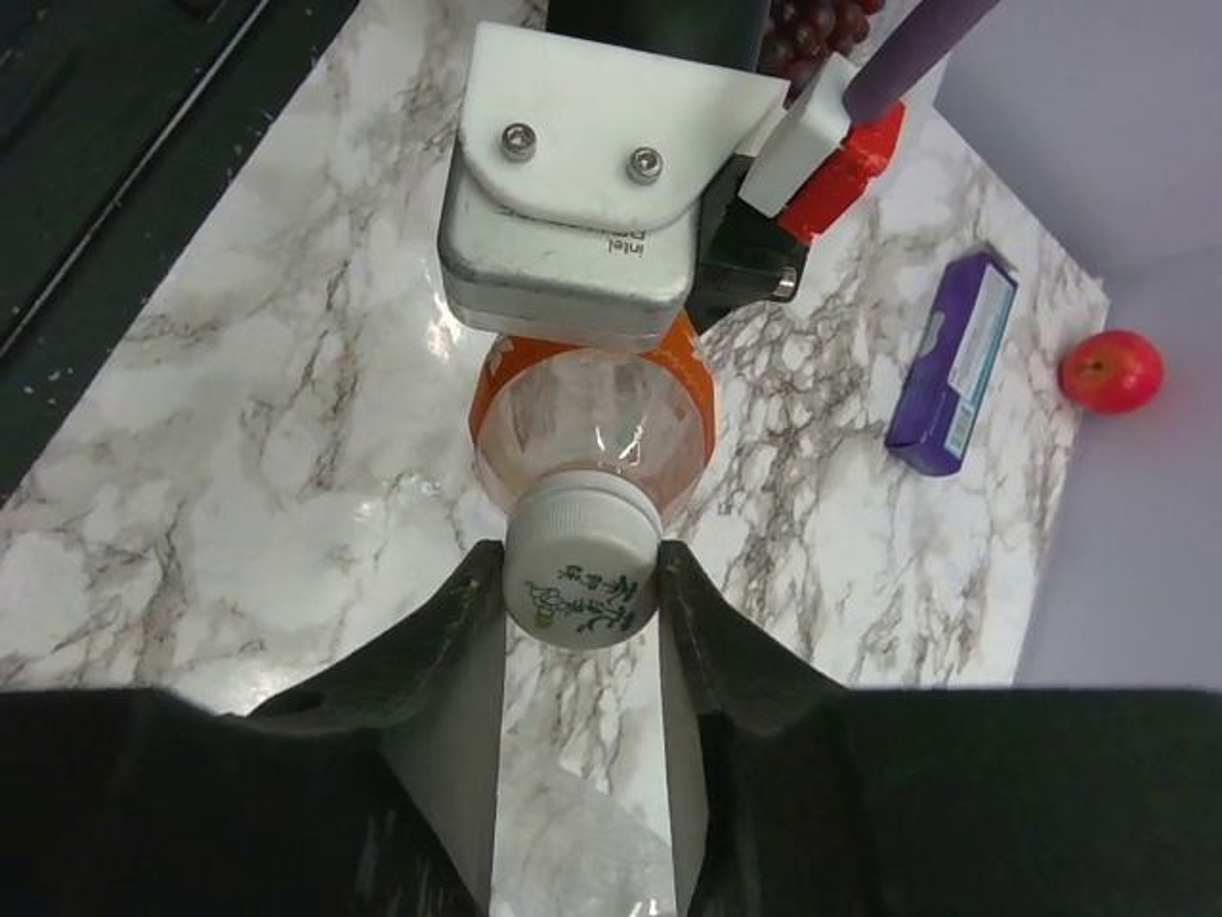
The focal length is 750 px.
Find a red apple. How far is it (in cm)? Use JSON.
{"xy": [1110, 373], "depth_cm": 67.7}
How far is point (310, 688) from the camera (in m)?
0.08
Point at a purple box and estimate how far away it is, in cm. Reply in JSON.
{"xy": [951, 367], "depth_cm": 58.6}
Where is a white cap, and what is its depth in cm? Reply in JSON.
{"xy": [583, 539], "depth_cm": 13.3}
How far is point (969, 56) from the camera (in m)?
0.65
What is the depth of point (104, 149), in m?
0.36
